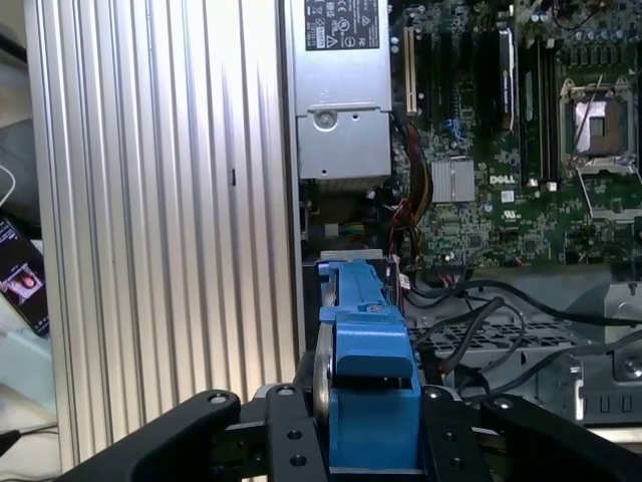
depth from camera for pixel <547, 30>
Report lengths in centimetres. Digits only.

40.2

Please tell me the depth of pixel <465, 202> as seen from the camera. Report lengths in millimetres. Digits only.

416

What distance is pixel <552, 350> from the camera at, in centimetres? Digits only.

33.6

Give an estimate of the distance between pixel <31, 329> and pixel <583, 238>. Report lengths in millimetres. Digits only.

690

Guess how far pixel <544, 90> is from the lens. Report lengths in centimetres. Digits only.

39.9

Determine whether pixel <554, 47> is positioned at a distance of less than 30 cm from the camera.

no

